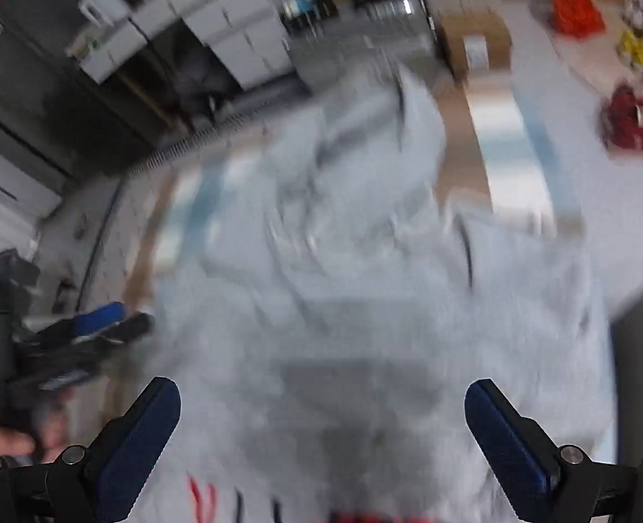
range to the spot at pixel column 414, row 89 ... 368 mm.
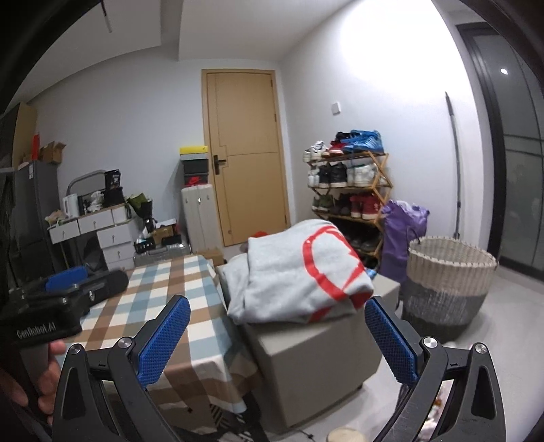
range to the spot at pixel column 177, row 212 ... 2100 mm.
